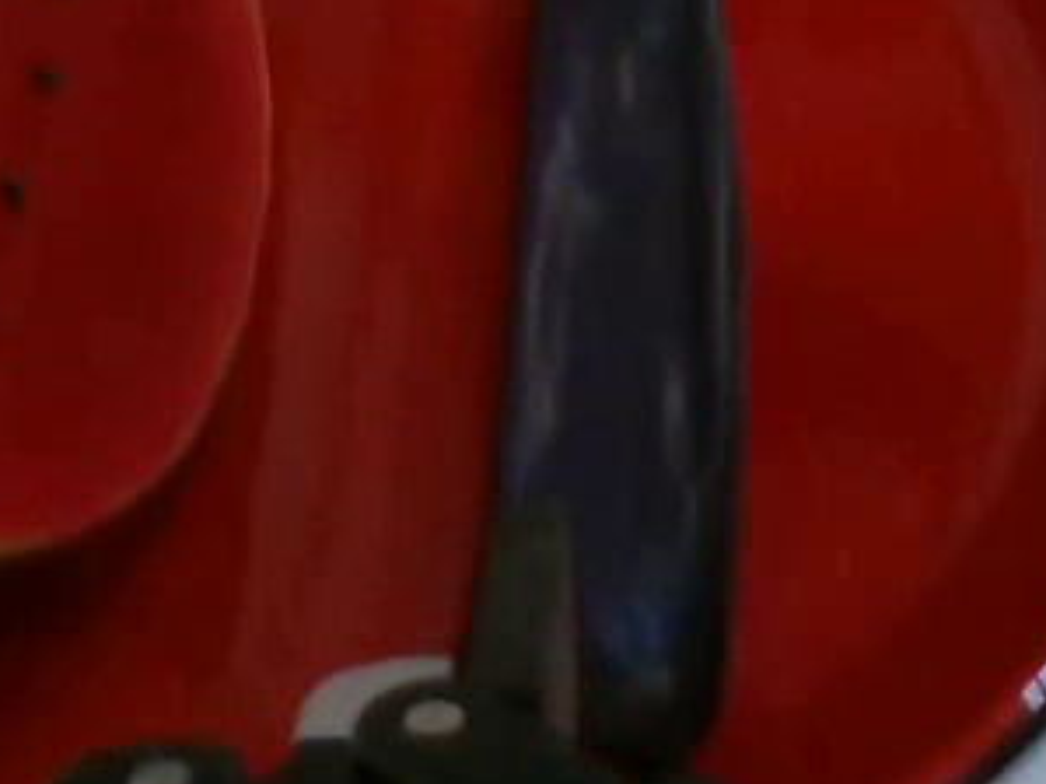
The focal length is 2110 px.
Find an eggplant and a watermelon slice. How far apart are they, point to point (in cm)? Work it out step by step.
Eggplant: pixel (624, 187), depth ≈ 31.9 cm
Watermelon slice: pixel (26, 96), depth ≈ 30.8 cm
Difference across the image ≈ 8.8 cm
Depth difference = 31.9 - 30.8 = 1.1 cm
Total distance = √(difference across the image² + depth difference²) = √(8.8² + 1.1²) = 8.9 cm
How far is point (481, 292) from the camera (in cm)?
35.3
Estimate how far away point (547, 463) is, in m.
0.301
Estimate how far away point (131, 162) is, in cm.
32.7
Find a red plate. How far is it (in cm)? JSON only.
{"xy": [995, 117], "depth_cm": 35.6}
